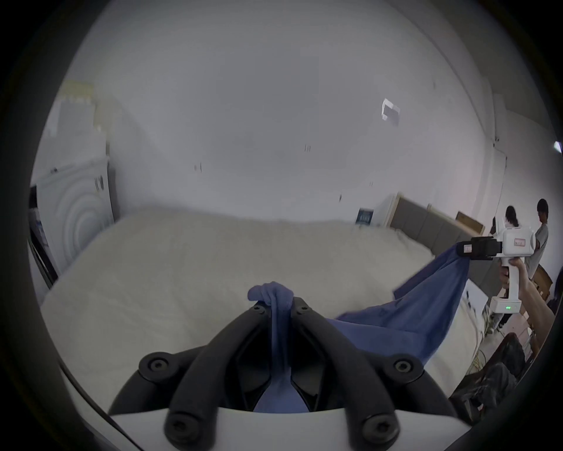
depth from camera for the surface at x=368, y=304
Use cm. Return JSON. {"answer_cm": 49.1}
Is the surface at x=382, y=155 at less than 200 cm from the camera? Return JSON. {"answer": true}
Does the surface at x=302, y=194 lie farther from the camera than the surface at x=231, y=162? Return JSON. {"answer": true}
How far into the scene is the surface at x=288, y=126, counting from the camera? Use cm. Return JSON. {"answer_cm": 88.1}
Distance between the surface at x=231, y=162 and the surface at x=302, y=194 please
Use cm. Return JSON. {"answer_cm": 50.2}
Is the camera more than 220 cm away from the surface at x=411, y=176? Return JSON. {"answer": false}
How far does the surface at x=368, y=304 sit from the surface at x=297, y=308? Use cm. Return JSON. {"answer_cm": 54.6}
4 cm — is the surface at x=297, y=308 closer than that to the camera? Return JSON. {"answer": false}
